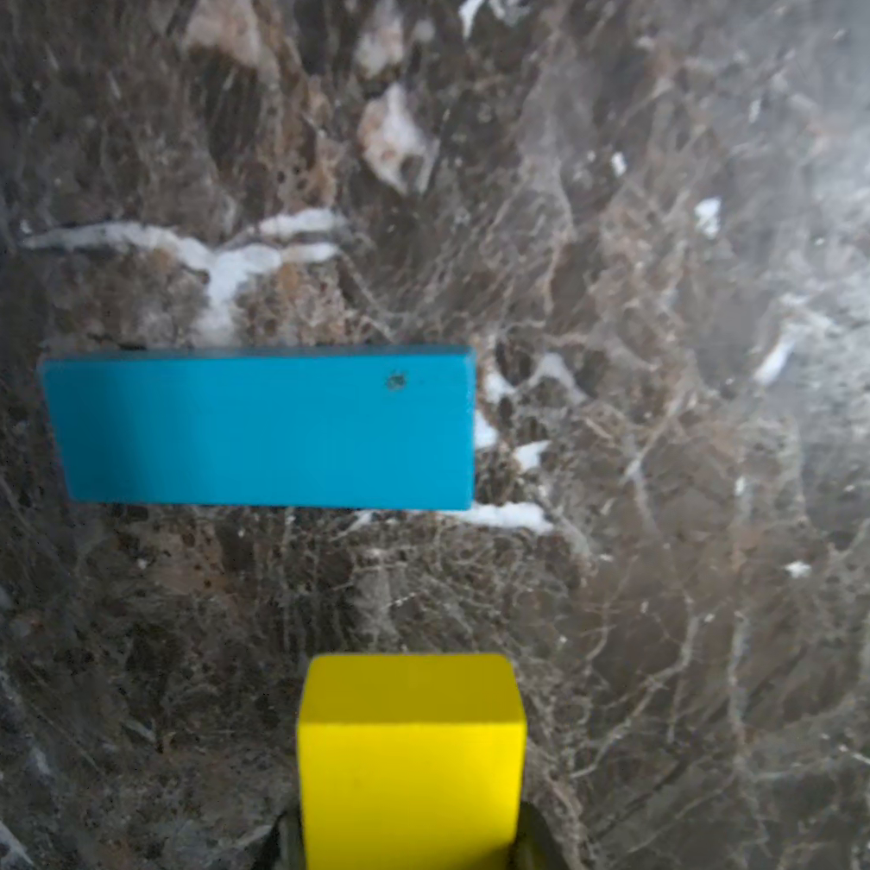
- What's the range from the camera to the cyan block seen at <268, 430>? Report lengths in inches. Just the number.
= 5
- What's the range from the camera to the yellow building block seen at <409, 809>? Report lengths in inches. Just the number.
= 3
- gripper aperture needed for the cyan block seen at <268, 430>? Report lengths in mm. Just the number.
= 30
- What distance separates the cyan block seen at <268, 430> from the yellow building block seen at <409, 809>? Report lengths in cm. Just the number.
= 7
